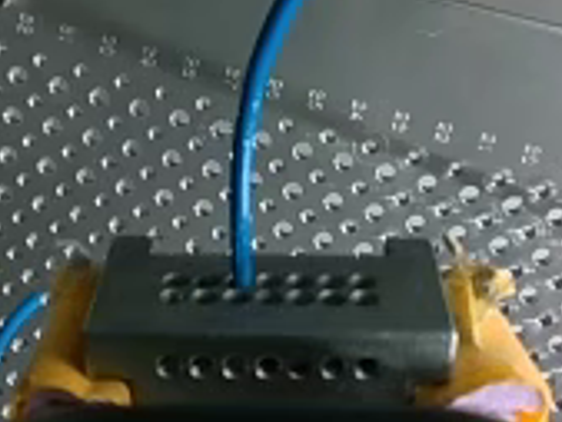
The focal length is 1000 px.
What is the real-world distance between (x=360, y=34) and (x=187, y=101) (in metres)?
0.086

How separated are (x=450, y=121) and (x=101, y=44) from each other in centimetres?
16.5

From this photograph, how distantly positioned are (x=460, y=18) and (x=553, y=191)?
89mm

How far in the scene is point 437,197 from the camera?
46.7 centimetres

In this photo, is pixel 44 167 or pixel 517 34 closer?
pixel 517 34

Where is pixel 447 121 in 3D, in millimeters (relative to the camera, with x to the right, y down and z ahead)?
(75, -41, 456)

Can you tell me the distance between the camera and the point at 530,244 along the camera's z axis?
0.466m

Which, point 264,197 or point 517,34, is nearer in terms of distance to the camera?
point 517,34

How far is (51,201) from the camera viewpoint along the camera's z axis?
1.626 ft

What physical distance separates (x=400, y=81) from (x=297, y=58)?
0.156 ft

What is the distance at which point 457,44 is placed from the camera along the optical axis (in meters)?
0.446

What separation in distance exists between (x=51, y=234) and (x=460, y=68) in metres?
0.215

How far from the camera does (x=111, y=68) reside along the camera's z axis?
472 millimetres

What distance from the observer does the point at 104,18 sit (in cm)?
46.6

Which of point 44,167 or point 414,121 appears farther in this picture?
point 44,167

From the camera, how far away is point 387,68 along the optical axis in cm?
45.3

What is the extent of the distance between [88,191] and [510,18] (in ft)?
0.701

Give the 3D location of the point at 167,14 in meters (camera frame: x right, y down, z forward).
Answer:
(-0.052, -0.089, 0.461)

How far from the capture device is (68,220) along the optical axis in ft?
1.631

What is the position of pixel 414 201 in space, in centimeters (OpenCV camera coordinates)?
(6.2, -0.5, 46.8)

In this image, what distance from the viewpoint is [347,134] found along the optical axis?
18.27 inches
